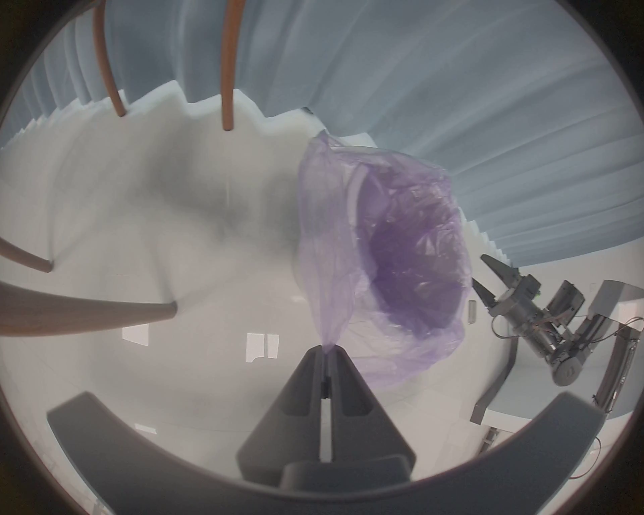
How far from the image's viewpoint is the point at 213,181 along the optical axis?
1.027ft

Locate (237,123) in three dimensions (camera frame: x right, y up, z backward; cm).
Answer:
(-21.4, 34.2, -34.7)

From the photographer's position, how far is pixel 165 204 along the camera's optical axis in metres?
0.266

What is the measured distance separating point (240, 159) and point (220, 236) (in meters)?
0.188

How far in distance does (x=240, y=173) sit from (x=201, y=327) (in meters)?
0.323

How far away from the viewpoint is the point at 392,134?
1.334ft

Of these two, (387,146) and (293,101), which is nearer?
(293,101)

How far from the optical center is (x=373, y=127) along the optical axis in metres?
0.428

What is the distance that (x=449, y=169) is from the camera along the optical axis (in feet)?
1.495

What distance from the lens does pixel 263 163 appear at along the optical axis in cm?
36.5

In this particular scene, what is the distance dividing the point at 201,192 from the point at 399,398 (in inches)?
30.51

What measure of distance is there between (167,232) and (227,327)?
8.46 inches

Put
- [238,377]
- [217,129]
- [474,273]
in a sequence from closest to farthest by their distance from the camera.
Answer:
1. [238,377]
2. [217,129]
3. [474,273]

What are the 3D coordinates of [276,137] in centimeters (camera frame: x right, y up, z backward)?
(-11.7, 31.3, -38.9)

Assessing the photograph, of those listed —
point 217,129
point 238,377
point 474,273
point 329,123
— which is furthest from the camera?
point 474,273

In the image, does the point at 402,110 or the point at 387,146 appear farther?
the point at 387,146

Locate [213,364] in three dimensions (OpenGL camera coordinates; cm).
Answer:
(-19.8, -19.5, -25.7)

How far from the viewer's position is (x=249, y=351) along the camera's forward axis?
0.950 feet

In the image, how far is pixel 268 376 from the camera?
0.966ft

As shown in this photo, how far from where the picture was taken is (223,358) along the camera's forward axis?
0.267m

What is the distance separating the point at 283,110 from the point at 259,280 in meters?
0.414

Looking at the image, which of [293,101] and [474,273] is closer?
[293,101]

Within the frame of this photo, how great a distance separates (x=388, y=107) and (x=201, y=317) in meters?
0.648
